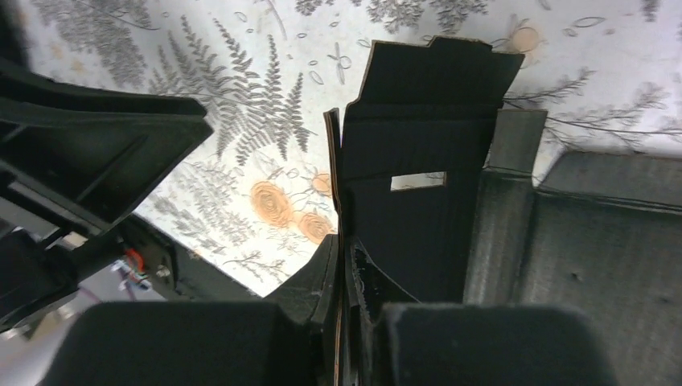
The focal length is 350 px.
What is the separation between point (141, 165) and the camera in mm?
199

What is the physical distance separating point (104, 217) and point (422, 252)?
17.3 cm

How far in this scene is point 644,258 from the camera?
0.118 m

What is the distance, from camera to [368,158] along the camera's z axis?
0.464 ft

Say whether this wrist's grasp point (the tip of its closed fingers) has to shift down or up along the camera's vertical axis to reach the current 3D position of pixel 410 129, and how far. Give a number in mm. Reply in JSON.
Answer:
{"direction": "up", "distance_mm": 46}

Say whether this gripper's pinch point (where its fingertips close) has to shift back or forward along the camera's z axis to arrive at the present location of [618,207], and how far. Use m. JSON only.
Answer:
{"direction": "back", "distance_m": 0.026}

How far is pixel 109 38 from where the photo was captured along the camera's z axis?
27.0 cm

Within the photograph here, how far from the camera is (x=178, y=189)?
31.9 centimetres

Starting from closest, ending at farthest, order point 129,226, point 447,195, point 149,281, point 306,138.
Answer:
1. point 447,195
2. point 306,138
3. point 129,226
4. point 149,281

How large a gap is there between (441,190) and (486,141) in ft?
0.102

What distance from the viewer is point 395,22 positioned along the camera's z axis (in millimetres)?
164

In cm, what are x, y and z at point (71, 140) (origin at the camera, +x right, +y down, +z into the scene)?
(-13.8, -2.9, 17.5)

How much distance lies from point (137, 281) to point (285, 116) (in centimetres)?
37.2

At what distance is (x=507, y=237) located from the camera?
0.158 m

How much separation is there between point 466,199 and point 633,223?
6.3 cm

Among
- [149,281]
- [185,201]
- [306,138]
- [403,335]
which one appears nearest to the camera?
[403,335]

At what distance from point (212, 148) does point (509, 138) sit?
8.28 inches

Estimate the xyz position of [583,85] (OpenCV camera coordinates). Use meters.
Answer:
(0.098, -0.046, 0.141)

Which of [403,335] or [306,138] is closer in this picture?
[403,335]

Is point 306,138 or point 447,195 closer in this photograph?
point 447,195

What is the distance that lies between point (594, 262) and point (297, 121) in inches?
6.64

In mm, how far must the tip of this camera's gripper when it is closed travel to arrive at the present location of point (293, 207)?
112

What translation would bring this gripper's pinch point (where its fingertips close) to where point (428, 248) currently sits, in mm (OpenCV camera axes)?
(41, 6, 16)

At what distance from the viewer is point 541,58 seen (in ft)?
0.470

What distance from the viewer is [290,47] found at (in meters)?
0.197

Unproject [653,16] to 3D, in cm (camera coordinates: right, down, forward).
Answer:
(11.0, -6.4, 12.2)

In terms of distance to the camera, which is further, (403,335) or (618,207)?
(618,207)
